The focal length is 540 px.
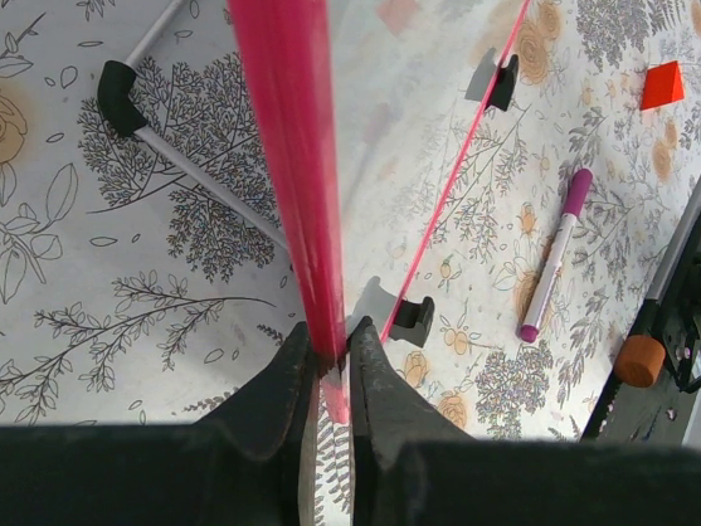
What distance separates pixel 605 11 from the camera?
0.45 meters

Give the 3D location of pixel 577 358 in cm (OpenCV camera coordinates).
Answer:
(16.0, 6.7, 38.5)

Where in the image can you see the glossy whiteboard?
(407, 73)

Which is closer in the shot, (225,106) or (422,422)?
(422,422)

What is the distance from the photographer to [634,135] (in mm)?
474

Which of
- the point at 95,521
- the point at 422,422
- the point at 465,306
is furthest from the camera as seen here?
the point at 465,306

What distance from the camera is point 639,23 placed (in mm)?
497

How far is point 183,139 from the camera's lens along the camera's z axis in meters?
0.21

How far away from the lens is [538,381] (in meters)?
0.35

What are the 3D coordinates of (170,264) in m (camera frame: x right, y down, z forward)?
(-0.067, 0.001, 0.199)

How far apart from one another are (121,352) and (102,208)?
5.1 centimetres

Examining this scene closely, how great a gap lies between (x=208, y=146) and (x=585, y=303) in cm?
30.4

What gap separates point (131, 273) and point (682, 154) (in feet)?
1.81

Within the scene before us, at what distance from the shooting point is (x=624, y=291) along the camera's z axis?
0.44 m

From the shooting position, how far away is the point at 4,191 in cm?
16.6

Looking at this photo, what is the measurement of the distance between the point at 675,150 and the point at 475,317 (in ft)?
1.17

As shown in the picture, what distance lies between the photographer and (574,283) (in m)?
0.39

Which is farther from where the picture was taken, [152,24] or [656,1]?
[656,1]
